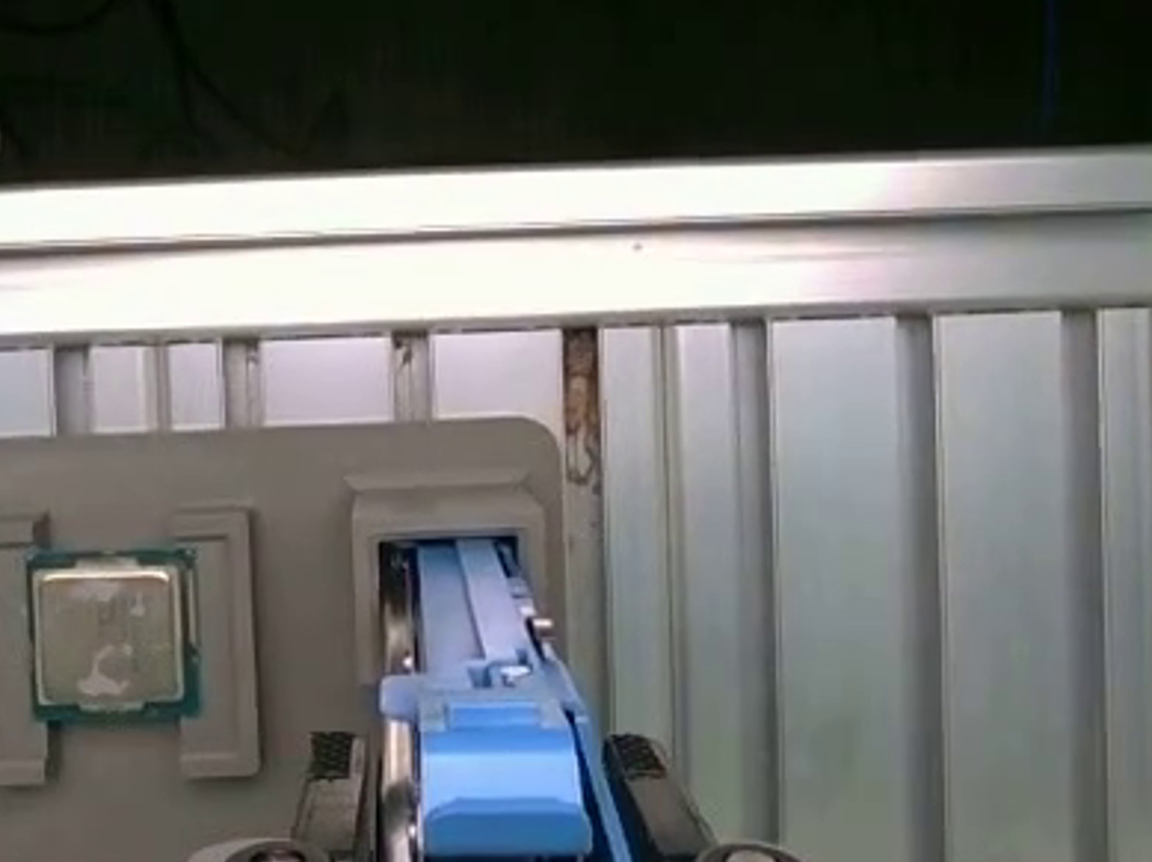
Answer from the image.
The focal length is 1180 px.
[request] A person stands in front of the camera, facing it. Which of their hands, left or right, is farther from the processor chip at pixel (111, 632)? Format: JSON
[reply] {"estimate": "left"}
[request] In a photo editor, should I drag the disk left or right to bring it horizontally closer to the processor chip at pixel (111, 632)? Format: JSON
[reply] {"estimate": "left"}
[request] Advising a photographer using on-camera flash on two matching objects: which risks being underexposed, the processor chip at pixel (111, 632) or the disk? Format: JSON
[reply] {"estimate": "the processor chip"}
